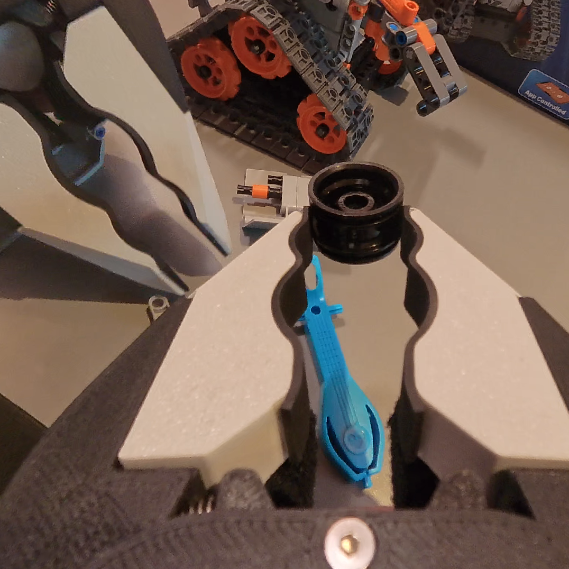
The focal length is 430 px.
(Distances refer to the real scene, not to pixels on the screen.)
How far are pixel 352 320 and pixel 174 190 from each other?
0.335 feet

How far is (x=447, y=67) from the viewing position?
18.8 centimetres

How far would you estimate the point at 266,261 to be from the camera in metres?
0.106

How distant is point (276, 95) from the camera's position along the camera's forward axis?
279 mm

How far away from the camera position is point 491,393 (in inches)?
2.71

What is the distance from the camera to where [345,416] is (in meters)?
0.179

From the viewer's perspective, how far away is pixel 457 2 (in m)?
0.242

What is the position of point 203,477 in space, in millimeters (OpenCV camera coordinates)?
(-11, 28, 68)

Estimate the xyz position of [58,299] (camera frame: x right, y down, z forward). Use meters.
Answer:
(-0.092, 0.005, 0.202)

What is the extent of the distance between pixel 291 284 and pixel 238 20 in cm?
18.8

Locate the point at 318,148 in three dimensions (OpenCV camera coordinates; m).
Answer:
(0.024, -0.085, 0.257)

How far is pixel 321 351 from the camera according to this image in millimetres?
192

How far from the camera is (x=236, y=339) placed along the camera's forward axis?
8.6 cm

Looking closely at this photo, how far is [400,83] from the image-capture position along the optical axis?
0.998 ft
